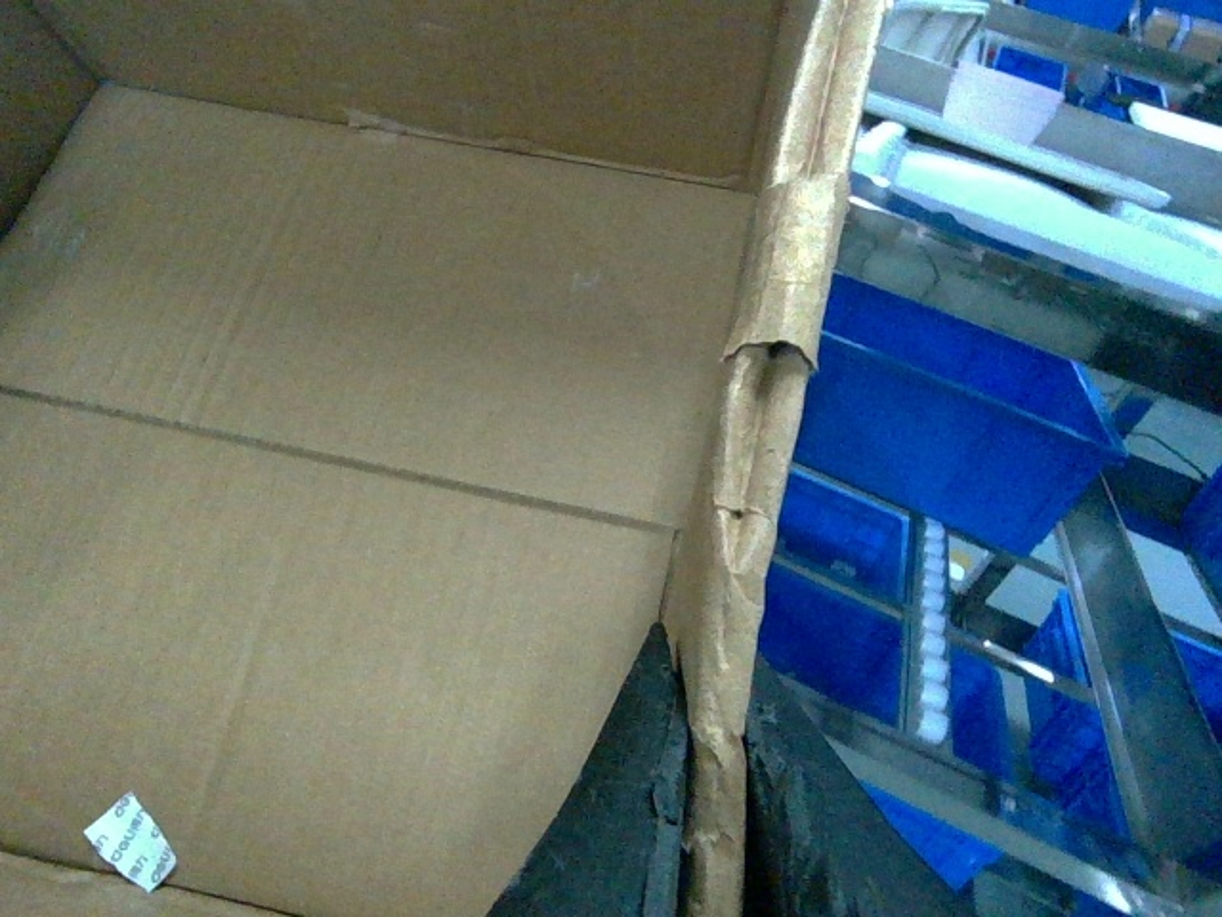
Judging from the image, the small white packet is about 1.1 inches long.
